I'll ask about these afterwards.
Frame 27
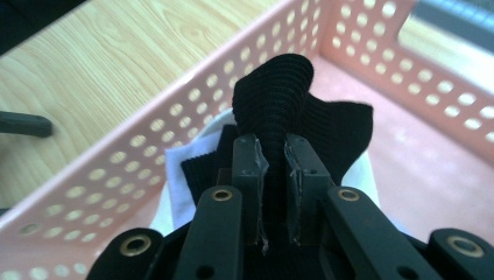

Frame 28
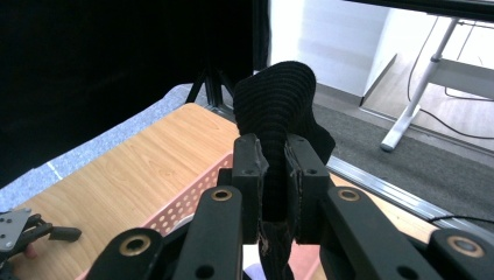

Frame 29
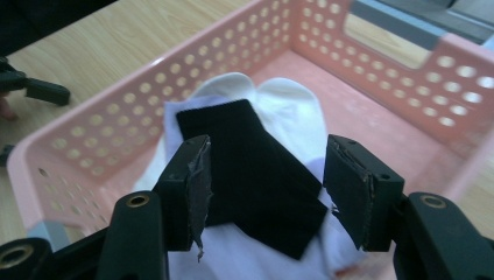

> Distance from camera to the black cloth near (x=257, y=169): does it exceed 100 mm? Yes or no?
yes
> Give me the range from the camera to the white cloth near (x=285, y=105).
The white cloth near (x=285, y=105) sits about 258 mm away.
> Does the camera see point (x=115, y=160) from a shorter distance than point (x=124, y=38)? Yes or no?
yes
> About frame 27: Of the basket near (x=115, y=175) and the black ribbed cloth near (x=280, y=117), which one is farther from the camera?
That would be the basket.
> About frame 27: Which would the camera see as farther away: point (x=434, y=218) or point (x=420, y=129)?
Farther: point (x=420, y=129)
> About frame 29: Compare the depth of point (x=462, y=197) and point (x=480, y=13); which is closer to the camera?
Point (x=462, y=197) is in front.
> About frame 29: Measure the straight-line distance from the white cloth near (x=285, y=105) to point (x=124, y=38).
256 mm
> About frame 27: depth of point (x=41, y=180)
It's roughly 232 mm from the lens.
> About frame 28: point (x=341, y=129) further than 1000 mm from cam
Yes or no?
yes
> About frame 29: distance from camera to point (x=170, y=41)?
Roughly 341 mm from the viewpoint.
